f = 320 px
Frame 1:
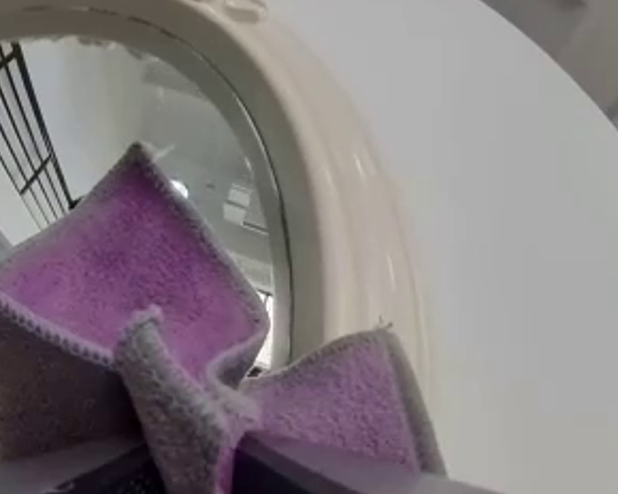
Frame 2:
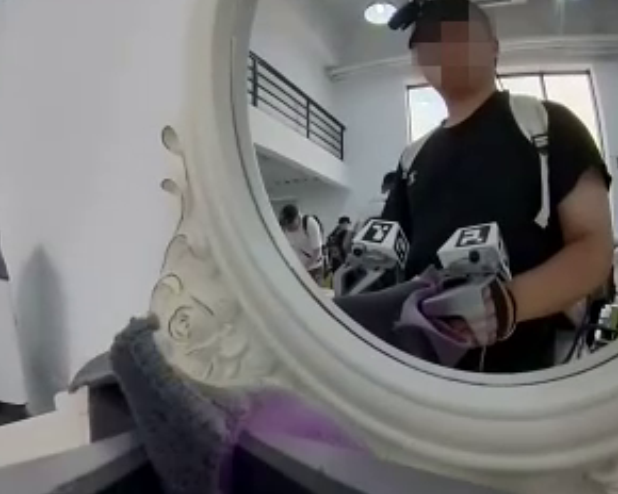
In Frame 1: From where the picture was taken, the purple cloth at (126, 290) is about 3.8 inches away.
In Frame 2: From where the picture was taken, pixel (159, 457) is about 2.4 inches away.
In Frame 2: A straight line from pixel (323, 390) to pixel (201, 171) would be 9.2 inches long.
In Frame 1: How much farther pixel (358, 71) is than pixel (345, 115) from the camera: 1.2 inches.
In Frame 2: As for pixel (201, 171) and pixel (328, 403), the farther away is pixel (201, 171).
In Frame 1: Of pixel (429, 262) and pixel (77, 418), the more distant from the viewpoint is pixel (429, 262).
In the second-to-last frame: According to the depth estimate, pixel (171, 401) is 2.8 inches from the camera.
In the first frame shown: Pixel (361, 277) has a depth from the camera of 4.8 inches.
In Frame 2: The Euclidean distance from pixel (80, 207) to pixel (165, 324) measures 14.2 inches.
